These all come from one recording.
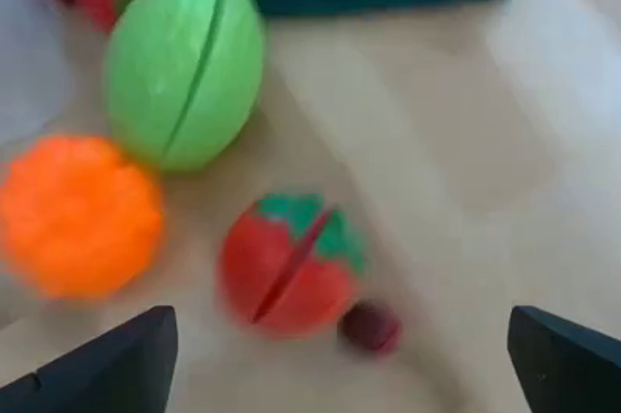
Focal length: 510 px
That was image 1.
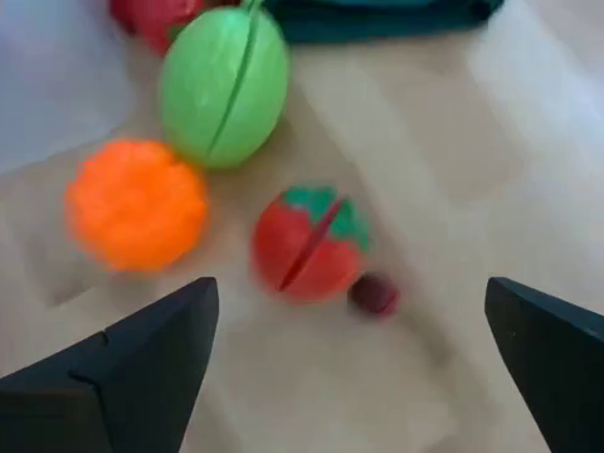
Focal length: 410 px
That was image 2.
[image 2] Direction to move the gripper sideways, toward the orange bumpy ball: left.
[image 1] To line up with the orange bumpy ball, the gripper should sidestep left.
